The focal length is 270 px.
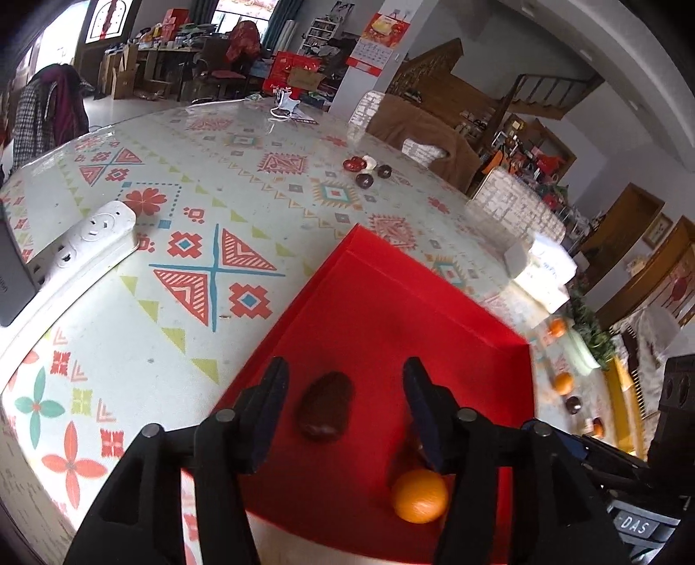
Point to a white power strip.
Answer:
(83, 244)

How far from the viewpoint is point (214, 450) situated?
0.195ft

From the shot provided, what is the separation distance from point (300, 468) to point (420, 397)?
8.9 cm

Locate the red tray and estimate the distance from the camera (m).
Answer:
(391, 304), 0.241 m

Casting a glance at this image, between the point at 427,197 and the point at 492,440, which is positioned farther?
the point at 427,197

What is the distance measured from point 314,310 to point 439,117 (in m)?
3.77

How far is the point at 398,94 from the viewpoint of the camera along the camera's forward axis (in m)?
2.78

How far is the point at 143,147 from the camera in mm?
250

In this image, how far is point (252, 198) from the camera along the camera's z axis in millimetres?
263

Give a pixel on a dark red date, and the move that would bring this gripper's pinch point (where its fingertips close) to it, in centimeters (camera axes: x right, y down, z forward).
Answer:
(326, 411), offset (-1.1, 2.9, 0.4)

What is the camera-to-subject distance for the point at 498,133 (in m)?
2.15

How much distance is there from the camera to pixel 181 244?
0.626 ft

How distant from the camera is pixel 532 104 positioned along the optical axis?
281.4 cm

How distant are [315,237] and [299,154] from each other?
20.6 centimetres

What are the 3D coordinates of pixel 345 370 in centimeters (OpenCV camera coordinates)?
(-0.1, 5.4, 18.1)

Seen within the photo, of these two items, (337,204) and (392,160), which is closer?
(337,204)

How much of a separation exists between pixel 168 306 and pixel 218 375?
0.06m

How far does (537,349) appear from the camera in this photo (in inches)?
12.54

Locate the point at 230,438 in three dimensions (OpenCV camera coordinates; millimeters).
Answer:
(-36, 45, 68)

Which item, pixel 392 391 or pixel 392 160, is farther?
pixel 392 160
